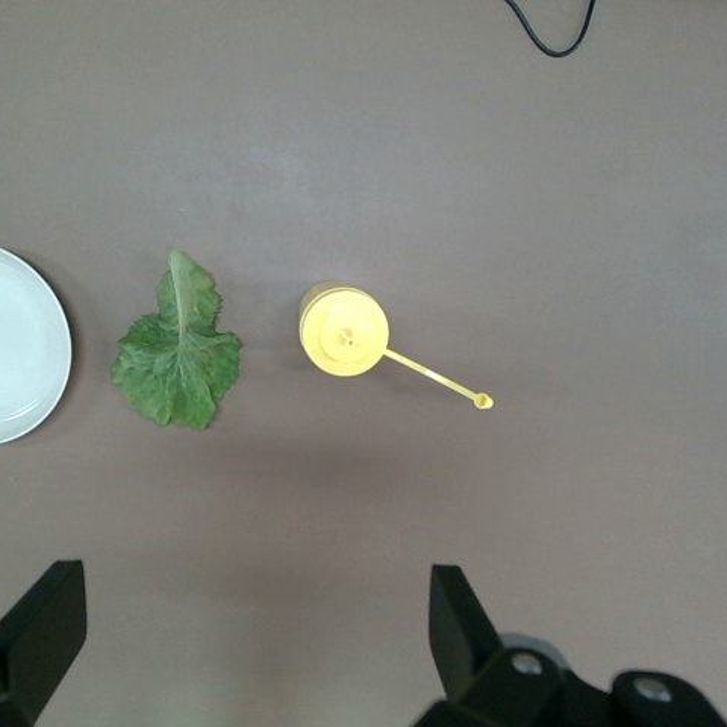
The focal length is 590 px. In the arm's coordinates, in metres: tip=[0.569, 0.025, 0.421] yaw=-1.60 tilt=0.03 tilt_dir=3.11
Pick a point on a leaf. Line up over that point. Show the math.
Leaf: at (174, 367)
Going straight down, the gripper lands at: (286, 365)
Gap right in the picture ≈ -0.108 m
Gap up in the picture ≈ 0.002 m
Picture right, in the arm's axes = (cos(yaw), sin(yaw)) = (cos(-1.60), sin(-1.60)) = (-0.029, -1.000)
Picture up, in the arm's axes = (-sin(yaw), cos(yaw)) = (1.000, -0.029)
Move = gap right * picture right + gap up * picture up = -0.108 * (-0.029, -1.000) + 0.002 * (1.000, -0.029) = (0.005, 0.108) m
Target = tip + move = (0.569, 0.025) + (0.005, 0.108) = (0.574, 0.133) m
Distance to move = sqrt(0.005^2 + 0.108^2) = 0.108 m
Lined up before the move (within 0.02 m)? 0.108 >= 0.02, so no
